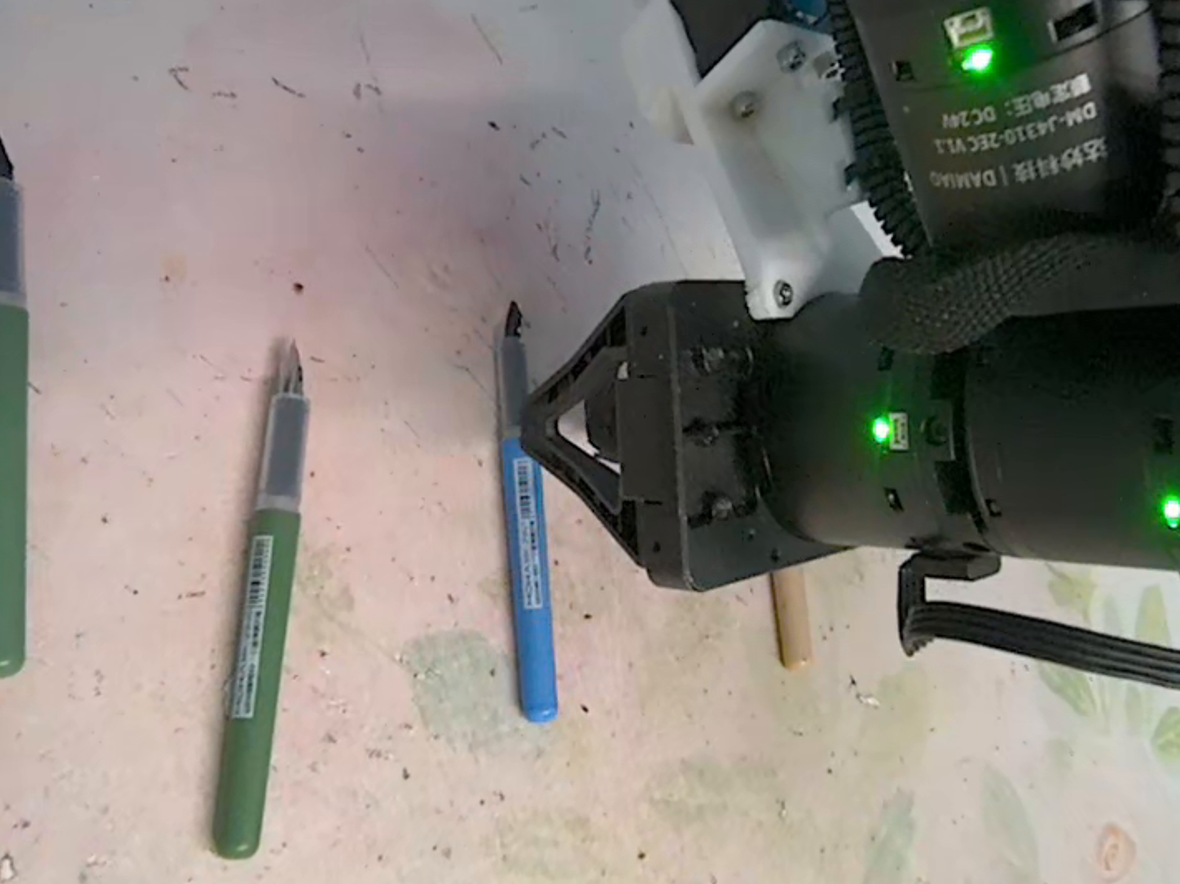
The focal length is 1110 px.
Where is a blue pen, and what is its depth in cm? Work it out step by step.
Position in the image: (538, 627)
Opposite edges: (508, 311), (541, 723)
Size in the image = sqrt((541 - 508)^2 + (723 - 311)^2) = 413 px
True size ≈ 11.6 cm
Depth = focal length * true size / size in the image = 1110 * 11.6 / 413 = 31.2 cm
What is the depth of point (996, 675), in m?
0.457
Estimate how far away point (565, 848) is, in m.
0.321
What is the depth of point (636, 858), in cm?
33.5
